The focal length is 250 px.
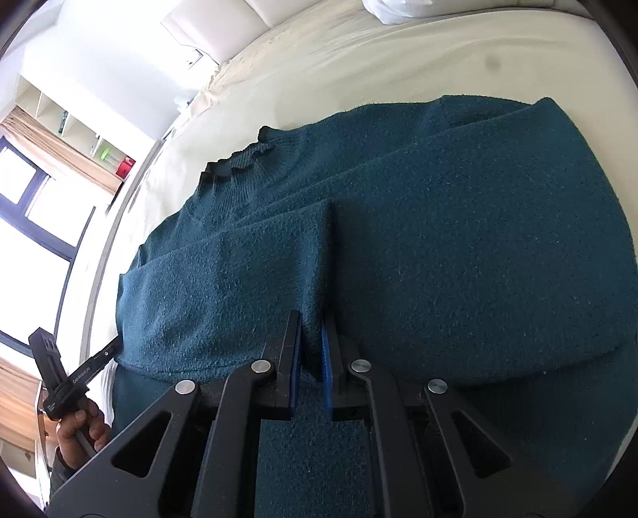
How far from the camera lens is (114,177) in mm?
1707

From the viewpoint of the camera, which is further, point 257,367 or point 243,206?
point 243,206

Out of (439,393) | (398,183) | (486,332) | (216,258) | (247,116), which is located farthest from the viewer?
(247,116)

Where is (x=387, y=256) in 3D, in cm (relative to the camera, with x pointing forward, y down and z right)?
(12.3, 0.0, 3.7)

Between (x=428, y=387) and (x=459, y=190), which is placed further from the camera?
(x=459, y=190)

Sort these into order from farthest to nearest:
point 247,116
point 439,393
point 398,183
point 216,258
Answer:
point 247,116, point 216,258, point 398,183, point 439,393

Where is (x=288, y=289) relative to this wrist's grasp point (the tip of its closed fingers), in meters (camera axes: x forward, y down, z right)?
(0.014, -0.017, -0.016)

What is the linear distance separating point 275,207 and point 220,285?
0.072 metres

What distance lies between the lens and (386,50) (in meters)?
0.209

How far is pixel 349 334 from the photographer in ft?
0.379

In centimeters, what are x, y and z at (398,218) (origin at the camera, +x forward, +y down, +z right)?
(12.7, -2.0, 4.5)

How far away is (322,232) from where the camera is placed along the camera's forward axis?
14.4 cm

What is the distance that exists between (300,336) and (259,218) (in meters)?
0.112

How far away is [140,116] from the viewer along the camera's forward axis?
132.4cm

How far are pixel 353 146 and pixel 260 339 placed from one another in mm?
151

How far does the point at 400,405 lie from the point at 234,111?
1.543 feet

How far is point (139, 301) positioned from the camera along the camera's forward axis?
249mm

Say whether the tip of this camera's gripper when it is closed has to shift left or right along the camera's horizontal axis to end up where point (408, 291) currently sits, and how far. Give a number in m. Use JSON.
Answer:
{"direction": "right", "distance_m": 0.043}

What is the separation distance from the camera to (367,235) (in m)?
0.134

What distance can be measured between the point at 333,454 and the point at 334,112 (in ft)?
0.852

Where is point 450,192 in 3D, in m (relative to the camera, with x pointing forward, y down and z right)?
(0.114, -0.034, 0.072)

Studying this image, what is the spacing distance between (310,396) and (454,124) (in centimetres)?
18.6

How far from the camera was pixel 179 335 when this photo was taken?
0.178 meters

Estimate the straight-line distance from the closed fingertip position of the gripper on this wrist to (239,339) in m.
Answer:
0.052

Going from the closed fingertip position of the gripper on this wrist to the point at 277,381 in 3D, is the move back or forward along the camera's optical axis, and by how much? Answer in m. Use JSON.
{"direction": "back", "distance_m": 0.056}

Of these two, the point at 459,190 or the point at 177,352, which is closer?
the point at 459,190

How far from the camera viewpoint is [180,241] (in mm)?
261
